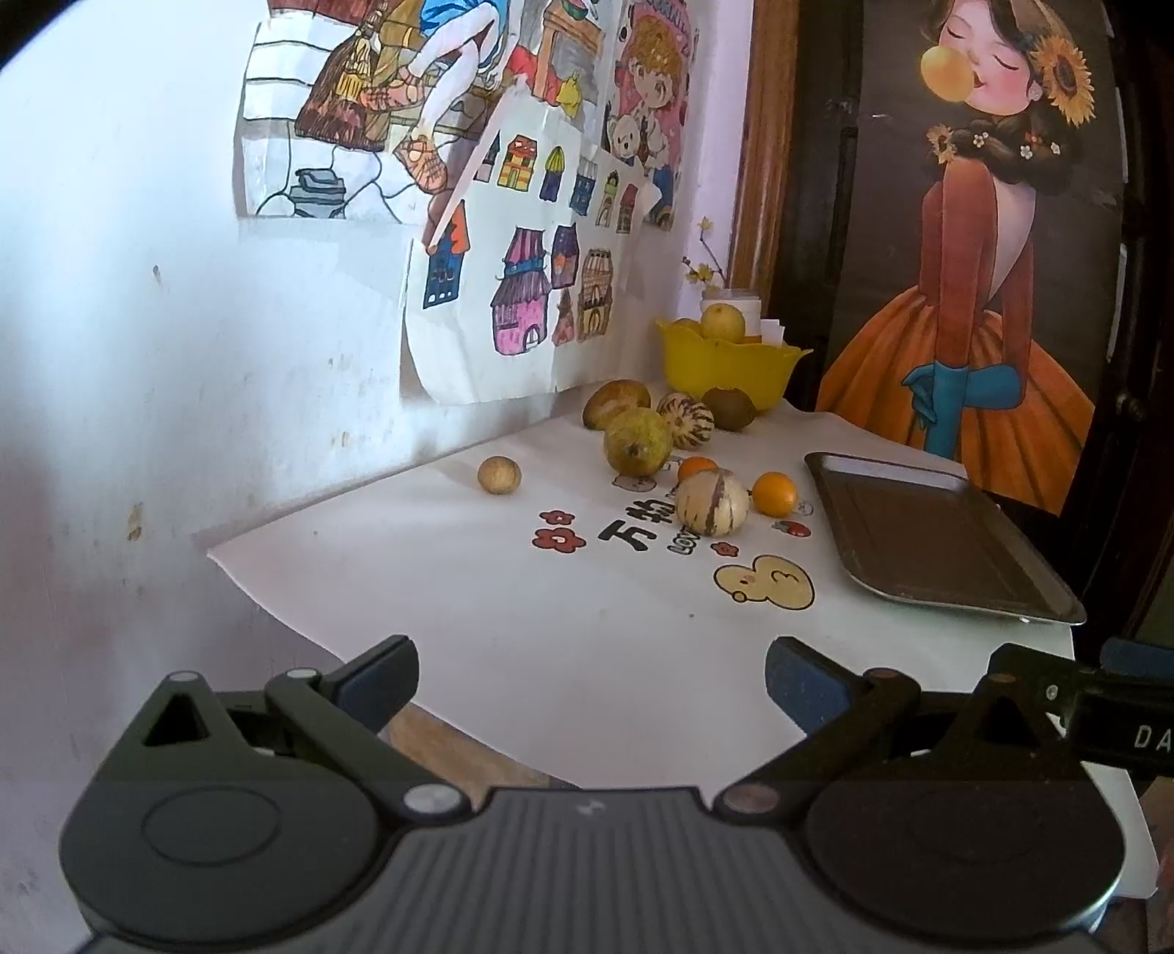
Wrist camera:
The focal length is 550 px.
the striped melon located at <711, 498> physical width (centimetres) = 4.8
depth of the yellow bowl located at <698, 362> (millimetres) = 649
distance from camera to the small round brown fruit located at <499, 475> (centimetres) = 35.4
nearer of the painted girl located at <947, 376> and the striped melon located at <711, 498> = striped melon
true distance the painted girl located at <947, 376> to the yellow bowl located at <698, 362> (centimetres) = 56.8
